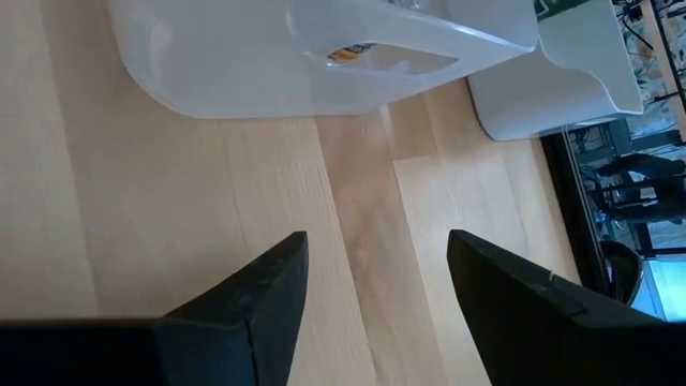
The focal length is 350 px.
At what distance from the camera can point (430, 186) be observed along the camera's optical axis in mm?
215

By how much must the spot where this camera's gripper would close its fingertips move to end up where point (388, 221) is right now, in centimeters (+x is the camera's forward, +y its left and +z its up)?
(7.2, -1.3, 0.4)

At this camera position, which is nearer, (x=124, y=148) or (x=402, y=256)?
(x=124, y=148)

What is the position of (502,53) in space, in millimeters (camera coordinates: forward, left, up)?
(124, -57, 50)

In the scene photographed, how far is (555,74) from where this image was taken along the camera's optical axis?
22.5cm

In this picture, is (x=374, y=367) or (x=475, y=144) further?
(x=475, y=144)

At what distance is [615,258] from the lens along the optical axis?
335 millimetres

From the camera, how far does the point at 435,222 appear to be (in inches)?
8.22

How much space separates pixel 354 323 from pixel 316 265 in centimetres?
3.1

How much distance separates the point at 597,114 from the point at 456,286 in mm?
213

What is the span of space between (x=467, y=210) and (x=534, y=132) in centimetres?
9.8

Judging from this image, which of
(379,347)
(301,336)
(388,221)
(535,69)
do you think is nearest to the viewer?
(301,336)

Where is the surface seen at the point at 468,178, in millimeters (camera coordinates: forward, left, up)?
(249, -91, 11)

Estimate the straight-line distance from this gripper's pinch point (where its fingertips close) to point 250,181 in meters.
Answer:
0.058

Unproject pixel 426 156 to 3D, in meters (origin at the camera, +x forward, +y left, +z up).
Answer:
(0.219, -0.053, 0.024)

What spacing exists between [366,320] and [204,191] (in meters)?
0.089

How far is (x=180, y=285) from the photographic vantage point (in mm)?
110

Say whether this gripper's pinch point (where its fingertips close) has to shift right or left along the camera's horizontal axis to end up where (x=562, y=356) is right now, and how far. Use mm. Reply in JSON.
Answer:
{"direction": "right", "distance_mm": 27}

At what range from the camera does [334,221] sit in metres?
0.158

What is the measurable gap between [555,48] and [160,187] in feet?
1.249

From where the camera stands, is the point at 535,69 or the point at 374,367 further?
the point at 535,69

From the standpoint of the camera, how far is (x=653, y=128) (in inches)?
80.07

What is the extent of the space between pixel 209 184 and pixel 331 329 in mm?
76

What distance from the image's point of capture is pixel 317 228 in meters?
0.151

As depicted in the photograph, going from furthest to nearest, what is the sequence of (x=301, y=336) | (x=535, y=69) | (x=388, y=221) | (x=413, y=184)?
(x=535, y=69), (x=413, y=184), (x=388, y=221), (x=301, y=336)

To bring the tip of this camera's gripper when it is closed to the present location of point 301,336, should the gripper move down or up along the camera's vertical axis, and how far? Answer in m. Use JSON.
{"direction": "down", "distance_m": 0.036}

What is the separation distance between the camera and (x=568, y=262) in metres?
0.340
